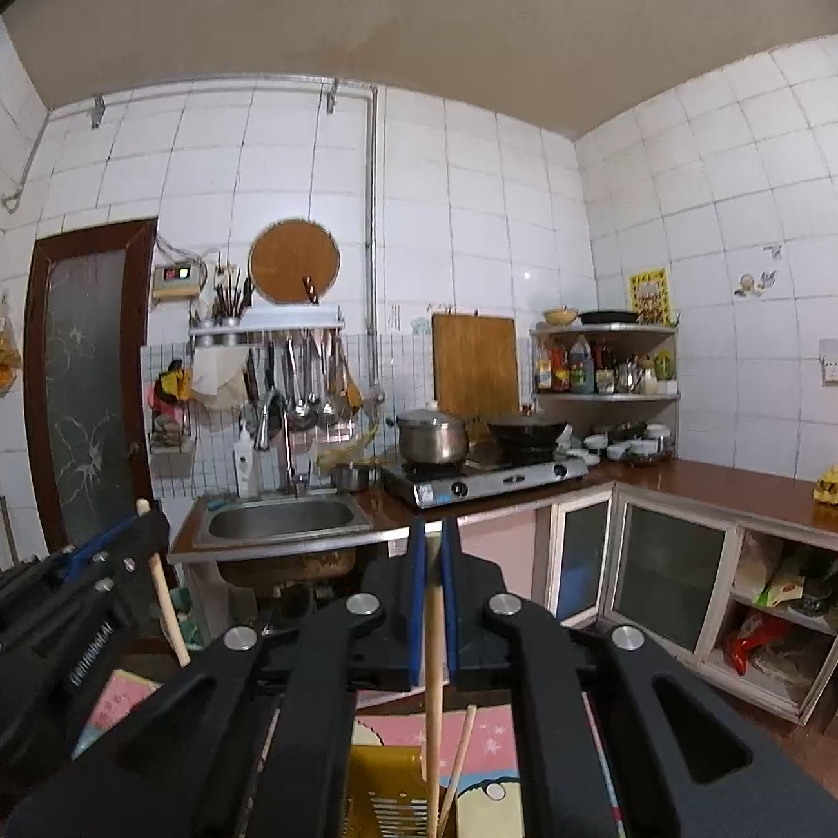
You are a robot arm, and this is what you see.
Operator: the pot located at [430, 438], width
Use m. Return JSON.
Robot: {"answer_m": 0.227}
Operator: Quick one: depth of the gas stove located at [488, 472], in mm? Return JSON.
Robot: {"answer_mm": 1302}
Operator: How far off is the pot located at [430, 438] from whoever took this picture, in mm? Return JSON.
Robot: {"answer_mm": 1295}
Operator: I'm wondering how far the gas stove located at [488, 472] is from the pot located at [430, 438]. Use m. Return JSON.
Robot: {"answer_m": 0.223}
